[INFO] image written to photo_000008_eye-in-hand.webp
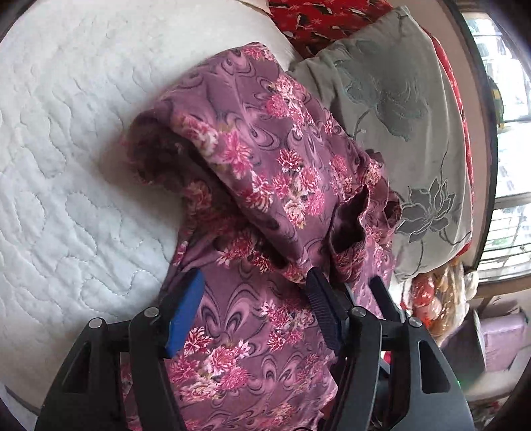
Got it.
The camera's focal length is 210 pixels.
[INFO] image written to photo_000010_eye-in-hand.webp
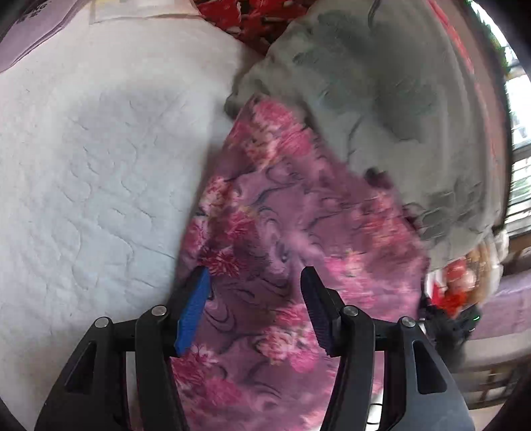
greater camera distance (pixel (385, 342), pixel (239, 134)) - Pixel (239, 134)
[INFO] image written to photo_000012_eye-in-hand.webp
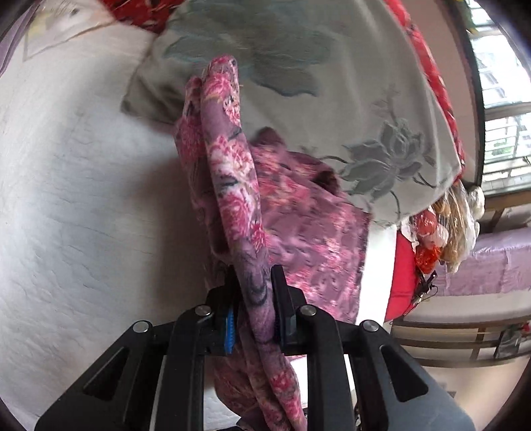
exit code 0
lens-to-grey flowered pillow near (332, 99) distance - 21.0 cm
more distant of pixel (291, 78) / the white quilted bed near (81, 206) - Pixel (291, 78)
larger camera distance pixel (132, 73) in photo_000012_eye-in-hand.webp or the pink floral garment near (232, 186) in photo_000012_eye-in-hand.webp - Pixel (132, 73) in photo_000012_eye-in-hand.webp
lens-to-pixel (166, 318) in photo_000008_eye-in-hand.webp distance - 6.5 cm
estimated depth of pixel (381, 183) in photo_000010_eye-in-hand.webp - 18.4 cm
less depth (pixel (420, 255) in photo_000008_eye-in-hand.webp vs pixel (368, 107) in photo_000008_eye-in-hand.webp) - Pixel (368, 107) in photo_000008_eye-in-hand.webp
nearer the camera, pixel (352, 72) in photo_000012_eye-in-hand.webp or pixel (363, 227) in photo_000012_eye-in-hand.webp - Pixel (352, 72) in photo_000012_eye-in-hand.webp
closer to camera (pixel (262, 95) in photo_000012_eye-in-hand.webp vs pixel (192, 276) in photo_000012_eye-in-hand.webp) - Pixel (192, 276) in photo_000012_eye-in-hand.webp
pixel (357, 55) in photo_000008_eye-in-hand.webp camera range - 23.3 cm
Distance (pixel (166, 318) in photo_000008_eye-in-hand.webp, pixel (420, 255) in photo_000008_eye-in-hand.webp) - 55.8 cm
